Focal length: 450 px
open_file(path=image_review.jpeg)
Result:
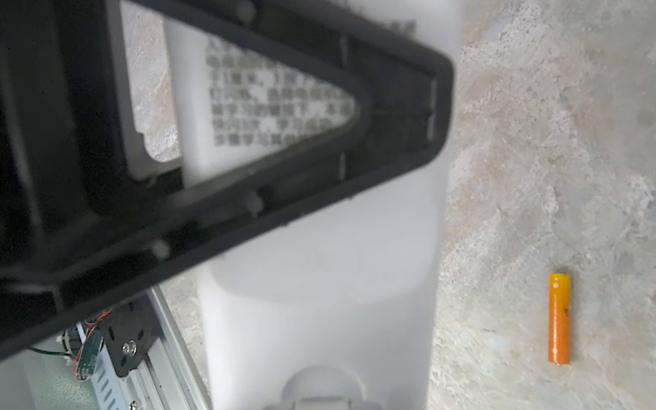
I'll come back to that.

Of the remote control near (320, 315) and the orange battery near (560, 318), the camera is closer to the remote control.
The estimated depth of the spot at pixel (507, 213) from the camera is 0.265 metres.
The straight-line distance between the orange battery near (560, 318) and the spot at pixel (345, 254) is 0.197 metres.
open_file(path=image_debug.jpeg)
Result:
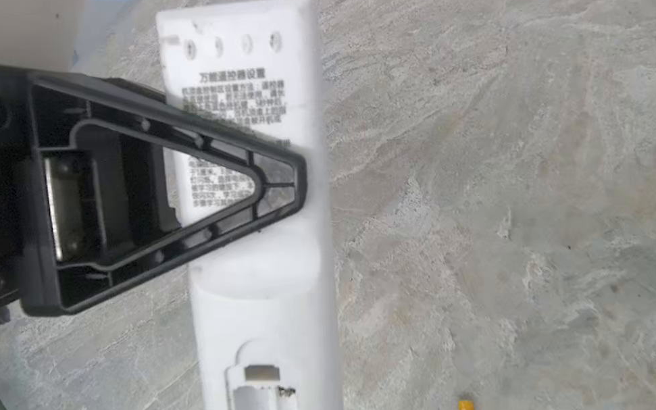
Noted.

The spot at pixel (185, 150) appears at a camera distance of 0.132 metres.
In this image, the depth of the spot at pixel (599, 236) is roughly 0.324 metres.
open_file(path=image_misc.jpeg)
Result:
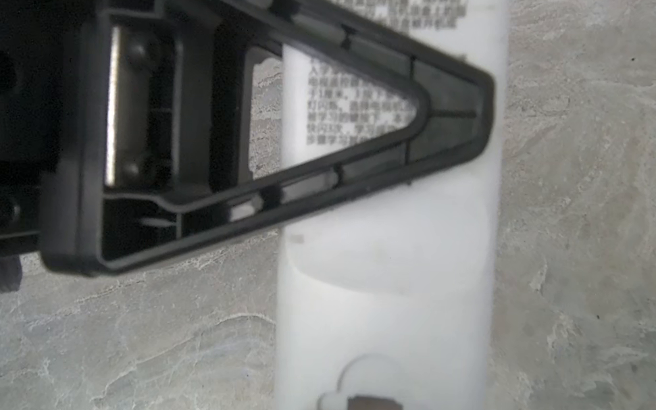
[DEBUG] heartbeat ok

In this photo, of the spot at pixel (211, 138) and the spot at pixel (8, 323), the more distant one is the spot at pixel (8, 323).
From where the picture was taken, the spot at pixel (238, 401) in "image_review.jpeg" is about 0.094 metres away.
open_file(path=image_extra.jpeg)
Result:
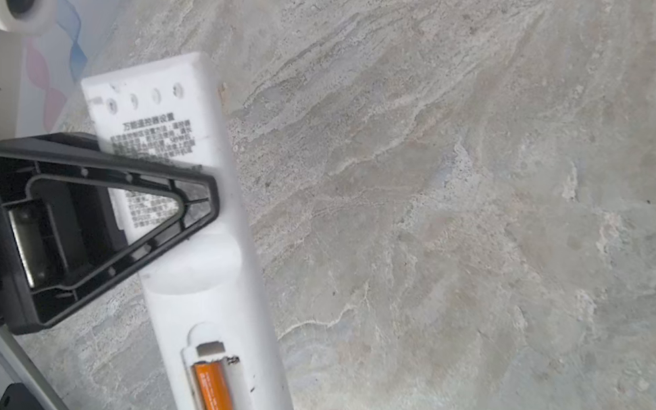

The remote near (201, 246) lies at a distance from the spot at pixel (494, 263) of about 0.218 metres.
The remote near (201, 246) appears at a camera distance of 0.182 metres.
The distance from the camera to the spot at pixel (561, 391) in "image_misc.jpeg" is 0.312 metres.
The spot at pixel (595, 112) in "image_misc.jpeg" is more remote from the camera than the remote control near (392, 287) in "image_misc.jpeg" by 0.288 metres.
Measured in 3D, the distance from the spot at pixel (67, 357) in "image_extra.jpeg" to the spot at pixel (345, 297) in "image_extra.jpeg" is 0.301 metres.
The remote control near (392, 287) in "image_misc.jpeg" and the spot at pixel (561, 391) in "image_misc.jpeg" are 0.281 metres apart.
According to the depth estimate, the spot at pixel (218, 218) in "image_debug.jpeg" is 0.135 metres from the camera.
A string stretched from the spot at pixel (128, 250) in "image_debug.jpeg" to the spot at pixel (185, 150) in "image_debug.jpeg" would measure 0.037 metres.
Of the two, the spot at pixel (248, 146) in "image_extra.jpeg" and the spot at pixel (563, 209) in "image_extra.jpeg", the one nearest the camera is the spot at pixel (563, 209) in "image_extra.jpeg".
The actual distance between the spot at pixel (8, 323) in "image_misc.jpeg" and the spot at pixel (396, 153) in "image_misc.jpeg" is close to 0.400 metres.
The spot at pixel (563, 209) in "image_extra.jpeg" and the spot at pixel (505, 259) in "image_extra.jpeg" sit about 0.050 metres from each other.
